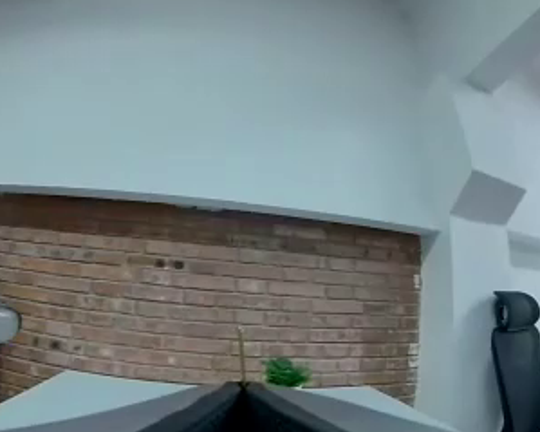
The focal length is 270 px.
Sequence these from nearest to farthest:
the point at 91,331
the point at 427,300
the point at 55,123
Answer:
the point at 91,331
the point at 55,123
the point at 427,300

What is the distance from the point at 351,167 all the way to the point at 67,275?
117.6 cm

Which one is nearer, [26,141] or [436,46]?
[26,141]

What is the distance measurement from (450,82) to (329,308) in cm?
115.3

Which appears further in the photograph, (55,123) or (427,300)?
(427,300)

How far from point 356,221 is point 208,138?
2.119ft

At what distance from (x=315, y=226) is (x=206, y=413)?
41.53 inches

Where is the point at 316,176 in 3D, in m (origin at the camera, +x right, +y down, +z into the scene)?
(0.177, -0.151, 1.026)

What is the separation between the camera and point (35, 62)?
0.94 m

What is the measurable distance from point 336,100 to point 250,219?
65.0 cm

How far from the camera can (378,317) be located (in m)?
1.06

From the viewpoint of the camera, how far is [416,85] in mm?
1328

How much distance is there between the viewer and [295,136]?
1.06 meters

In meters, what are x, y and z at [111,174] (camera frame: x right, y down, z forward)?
(-0.552, -0.156, 0.869)

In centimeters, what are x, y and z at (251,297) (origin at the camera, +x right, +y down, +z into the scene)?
(-6.6, 30.2, 97.9)

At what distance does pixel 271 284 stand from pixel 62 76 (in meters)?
1.25

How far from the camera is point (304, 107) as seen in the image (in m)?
1.11

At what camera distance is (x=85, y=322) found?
82.2 centimetres

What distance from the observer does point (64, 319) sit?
2.642 feet

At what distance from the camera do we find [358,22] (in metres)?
1.39

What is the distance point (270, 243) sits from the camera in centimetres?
105.5

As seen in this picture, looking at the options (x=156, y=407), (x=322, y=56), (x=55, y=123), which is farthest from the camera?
(x=322, y=56)

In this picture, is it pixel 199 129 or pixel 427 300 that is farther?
pixel 427 300
